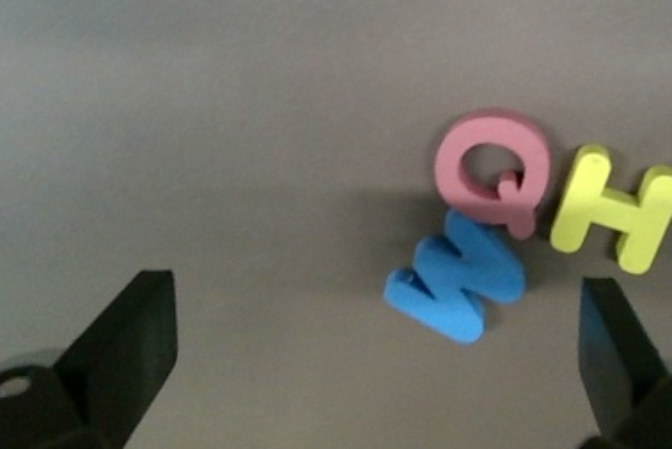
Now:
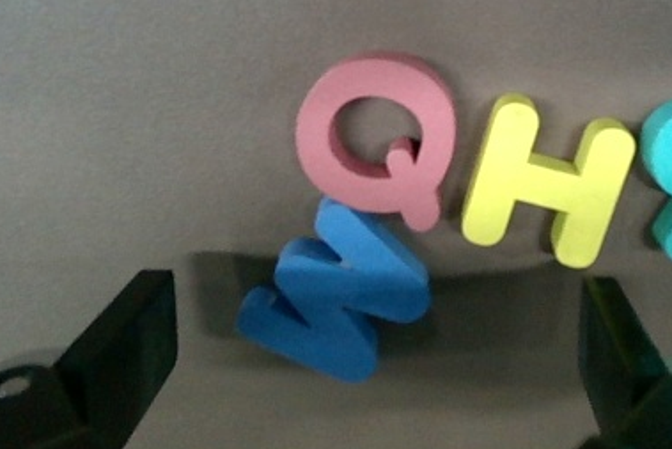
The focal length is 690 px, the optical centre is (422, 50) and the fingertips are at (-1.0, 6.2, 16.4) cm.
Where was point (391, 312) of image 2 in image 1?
[496, 295]
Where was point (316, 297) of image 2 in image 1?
[441, 279]
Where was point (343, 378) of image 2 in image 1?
[458, 338]
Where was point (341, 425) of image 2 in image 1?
[454, 371]
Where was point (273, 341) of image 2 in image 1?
[408, 307]
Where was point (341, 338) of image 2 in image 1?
[458, 309]
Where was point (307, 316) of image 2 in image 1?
[434, 292]
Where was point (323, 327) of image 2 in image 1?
[446, 301]
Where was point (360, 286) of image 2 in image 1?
[474, 274]
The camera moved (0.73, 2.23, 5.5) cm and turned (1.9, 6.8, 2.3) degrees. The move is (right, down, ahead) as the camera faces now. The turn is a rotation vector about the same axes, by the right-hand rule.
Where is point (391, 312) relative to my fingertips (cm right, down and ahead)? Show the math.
Match in image 1: (496, 295)
Lens distortion: small
Without the rotation = (496, 295) rotated by (-1.9, -6.8, -2.3) degrees = (425, 318)
Disparity in x = 425 - 391 = 34 px
Pixels from centre = 425 - 422 = 3 px
Depth = (focal length * move right - pixels from centre * move ahead) / disparity = (690 * 0.73 - 3 * 5.5) / 34 = (503.7 - 16.5) / 34 = 487.2 / 34 = 14.3 cm
Right of the camera = (x - centre x) * depth / focal length = (391 - 422) * 14.3 / 690 = -0.6 cm
Down from the camera = (y - centre y) * depth / focal length = (312 - 50) * 14.3 / 690 = 5.4 cm
From the fingertips = (right, down, depth) - fingertips = (-0.6, 5.4, 14.3) - (-1.0, 6.2, 16.4) = (0.4, -0.8, -2.1) cm
Between the fingers? yes
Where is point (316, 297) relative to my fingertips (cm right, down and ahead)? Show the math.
Match in image 1: (441, 279)
Lens distortion: small
Without the rotation = (441, 279) rotated by (-1.9, -6.8, -2.3) degrees = (368, 306)
Disparity in x = 368 - 316 = 52 px
Pixels from centre = 368 - 422 = -54 px
Depth = (focal length * move right - pixels from centre * move ahead) / disparity = (690 * 0.73 - (-54) * 5.5) / 52 = (503.7 - (-297)) / 52 = 800.7 / 52 = 15.4 cm
Right of the camera = (x - centre x) * depth / focal length = (316 - 422) * 15.4 / 690 = -2.4 cm
Down from the camera = (y - centre y) * depth / focal length = (297 - 50) * 15.4 / 690 = 5.5 cm
From the fingertips = (right, down, depth) - fingertips = (-2.4, 5.5, 15.4) - (-1.0, 6.2, 16.4) = (-1.4, -0.7, -1.0) cm
Between the fingers? yes
